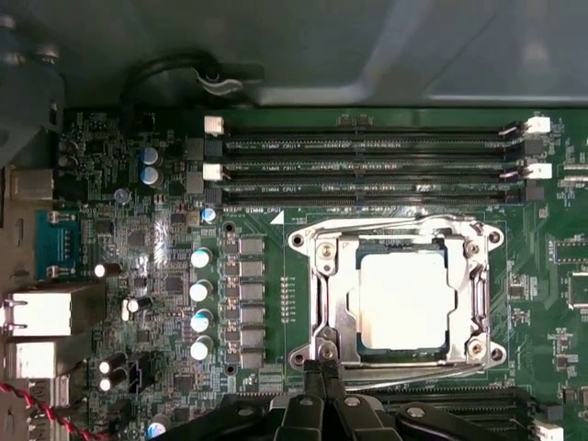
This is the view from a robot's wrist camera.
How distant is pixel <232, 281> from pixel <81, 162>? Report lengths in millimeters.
90
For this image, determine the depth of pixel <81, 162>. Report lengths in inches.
6.7
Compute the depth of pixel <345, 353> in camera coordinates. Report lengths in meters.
0.163
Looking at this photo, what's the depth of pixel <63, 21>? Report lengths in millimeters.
105
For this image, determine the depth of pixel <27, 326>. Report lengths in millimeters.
138
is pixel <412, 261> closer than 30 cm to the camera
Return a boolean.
True
